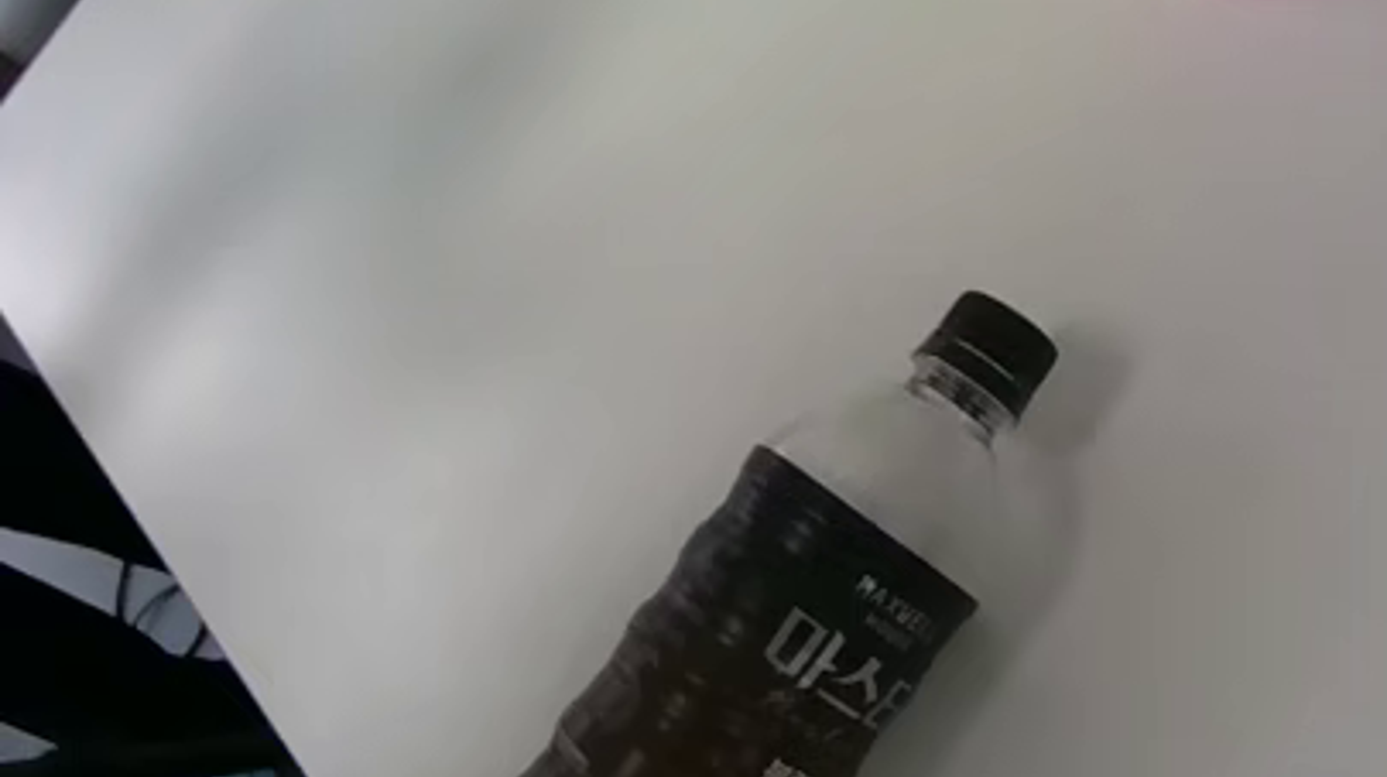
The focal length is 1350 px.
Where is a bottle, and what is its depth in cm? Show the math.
Location: (830, 576)
Opposite edges: (685, 552), (903, 707)
Size in pixels = √((903 - 685)² + (707 - 552)²) = 267 px
Real size ≈ 6.4 cm
Distance = focal length · real size / size in pixels = 1350 · 6.4 / 267 = 32.4 cm
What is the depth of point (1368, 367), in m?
0.326
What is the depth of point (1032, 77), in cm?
41.3
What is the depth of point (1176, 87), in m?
0.385
